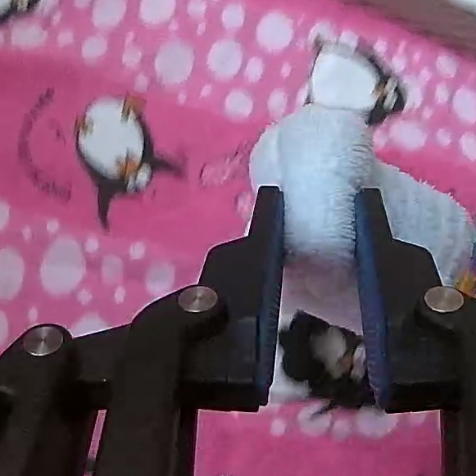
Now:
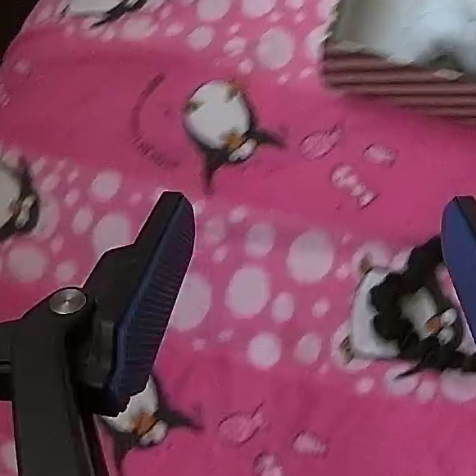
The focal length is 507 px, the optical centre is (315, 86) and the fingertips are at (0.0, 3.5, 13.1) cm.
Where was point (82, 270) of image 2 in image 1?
out of view
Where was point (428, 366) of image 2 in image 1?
[341, 404]
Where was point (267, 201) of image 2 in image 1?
[166, 235]
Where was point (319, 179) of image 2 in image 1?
[221, 210]
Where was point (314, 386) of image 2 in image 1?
[227, 429]
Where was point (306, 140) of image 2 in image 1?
[206, 167]
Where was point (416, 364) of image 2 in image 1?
[329, 402]
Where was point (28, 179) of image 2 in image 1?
out of view
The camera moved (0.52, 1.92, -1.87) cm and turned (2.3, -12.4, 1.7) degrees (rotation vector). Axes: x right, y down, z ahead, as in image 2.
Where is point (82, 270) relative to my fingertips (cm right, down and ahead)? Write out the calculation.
Match in image 1: out of view, so can't triangulate
Estimated depth ≈ 19.0 cm
Right of the camera ≈ -10.0 cm
Down from the camera ≈ 7.9 cm
Offset = (right, down, depth) - fingertips = (-10.0, 7.9, 19.0) - (0.0, 3.5, 13.1) = (-10.0, 4.4, 5.9) cm
Between the fingers? no
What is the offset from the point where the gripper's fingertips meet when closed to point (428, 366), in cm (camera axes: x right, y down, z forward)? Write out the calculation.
Match in image 1: (341, 404)
Lens distortion: too large to triangulate
Estimated depth ≈ 18.2 cm
Right of the camera ≈ 4.6 cm
Down from the camera ≈ 11.6 cm
Offset = (right, down, depth) - fingertips = (4.6, 11.6, 18.2) - (0.0, 3.5, 13.1) = (4.6, 8.1, 5.1) cm
Between the fingers? no
